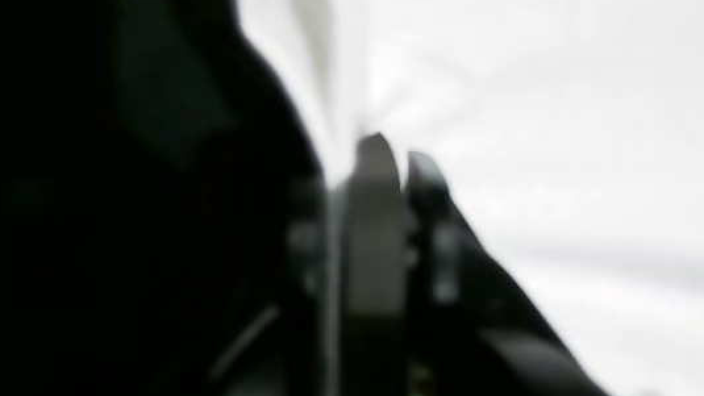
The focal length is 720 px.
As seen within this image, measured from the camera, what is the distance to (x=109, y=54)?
11.7 cm

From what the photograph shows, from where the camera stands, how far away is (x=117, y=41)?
4.60 inches

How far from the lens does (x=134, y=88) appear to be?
4.58 inches

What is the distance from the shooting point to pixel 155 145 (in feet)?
0.380

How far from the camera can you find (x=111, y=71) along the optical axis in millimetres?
116

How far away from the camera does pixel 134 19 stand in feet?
0.385
